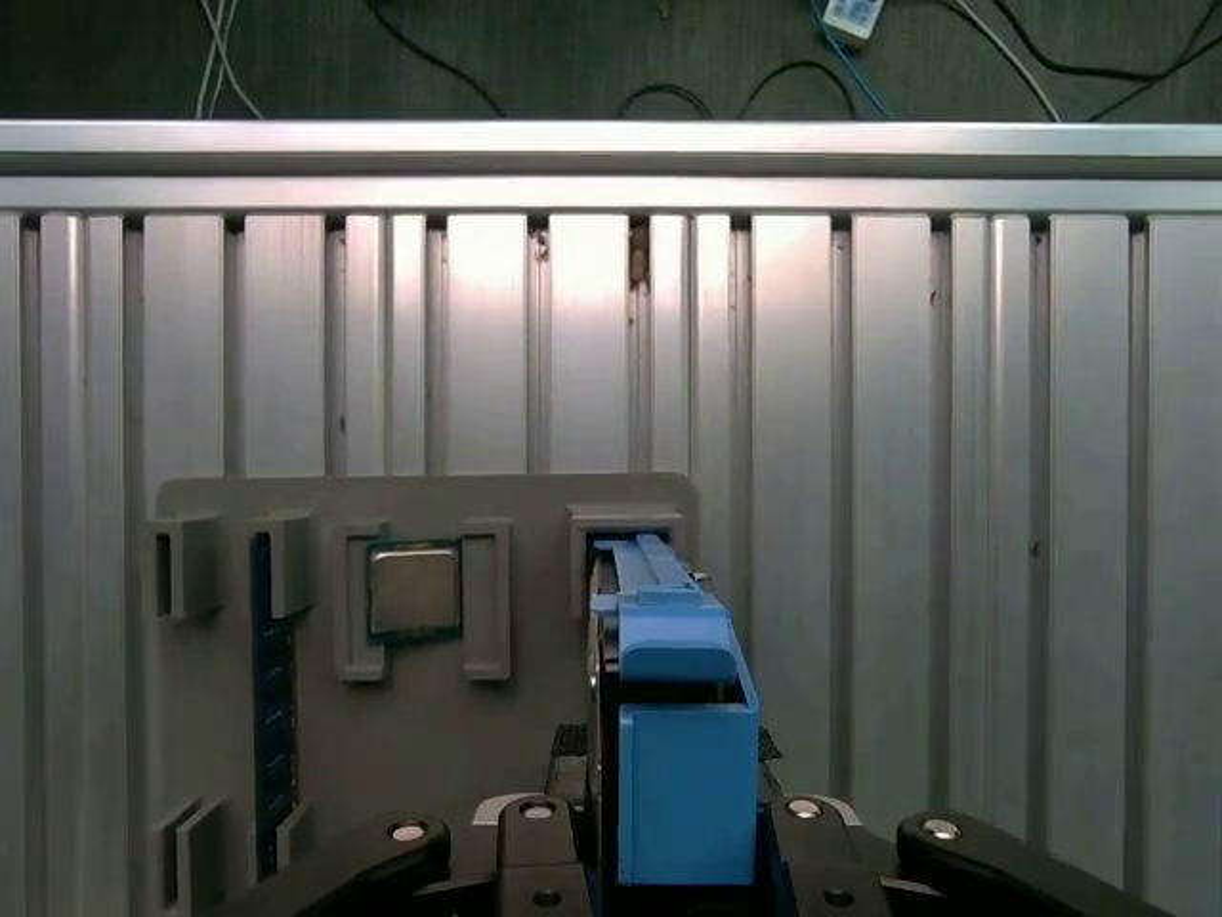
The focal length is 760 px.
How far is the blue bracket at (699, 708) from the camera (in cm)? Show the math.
Physical span: about 2.1 cm
Edge pixels: (619, 717), (756, 703)
Span in the image = sqrt((756 - 619)^2 + (717 - 703)^2) = 138 px
Depth = focal length * physical span / span in the image = 760 * 2.1 / 138 = 11.6 cm
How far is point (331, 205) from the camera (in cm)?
29.7
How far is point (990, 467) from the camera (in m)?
0.30
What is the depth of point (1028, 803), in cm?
30.1
